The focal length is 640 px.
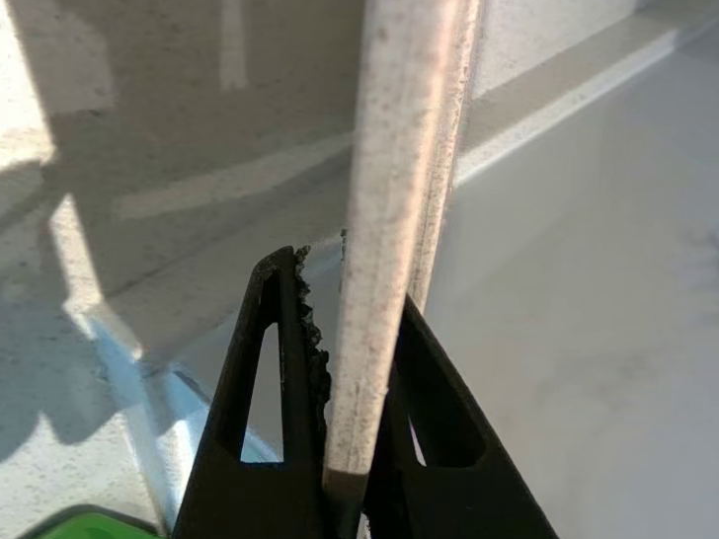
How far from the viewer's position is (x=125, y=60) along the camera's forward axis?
240 mm

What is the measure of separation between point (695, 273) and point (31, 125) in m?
0.30

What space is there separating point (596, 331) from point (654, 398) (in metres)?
0.04

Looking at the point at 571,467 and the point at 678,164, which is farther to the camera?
the point at 678,164

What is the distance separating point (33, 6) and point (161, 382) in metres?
0.16

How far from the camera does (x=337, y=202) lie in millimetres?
350

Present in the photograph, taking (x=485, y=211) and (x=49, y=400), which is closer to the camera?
(x=49, y=400)

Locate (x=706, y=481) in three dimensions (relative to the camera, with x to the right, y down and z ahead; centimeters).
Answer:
(11.6, 7.2, 23.0)

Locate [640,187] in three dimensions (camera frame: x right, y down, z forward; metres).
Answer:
(0.155, -0.046, 0.383)

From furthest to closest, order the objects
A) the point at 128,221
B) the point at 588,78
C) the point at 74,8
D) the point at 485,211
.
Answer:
the point at 588,78 > the point at 485,211 > the point at 128,221 > the point at 74,8

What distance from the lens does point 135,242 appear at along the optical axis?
28.2cm

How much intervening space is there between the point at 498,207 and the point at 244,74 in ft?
0.54

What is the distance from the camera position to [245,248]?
314mm

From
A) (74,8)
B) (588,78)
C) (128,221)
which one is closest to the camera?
(74,8)

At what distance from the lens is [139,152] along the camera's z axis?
26.3 cm

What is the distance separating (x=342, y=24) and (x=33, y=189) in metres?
0.17

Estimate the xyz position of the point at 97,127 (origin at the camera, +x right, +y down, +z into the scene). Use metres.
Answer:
(-0.104, -0.056, 0.242)

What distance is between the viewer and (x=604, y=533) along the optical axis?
21.2 centimetres

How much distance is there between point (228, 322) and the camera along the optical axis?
0.930ft

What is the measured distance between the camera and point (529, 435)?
0.24 meters

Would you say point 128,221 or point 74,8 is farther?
point 128,221

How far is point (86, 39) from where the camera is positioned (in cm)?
22.4

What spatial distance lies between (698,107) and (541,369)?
1.005 feet
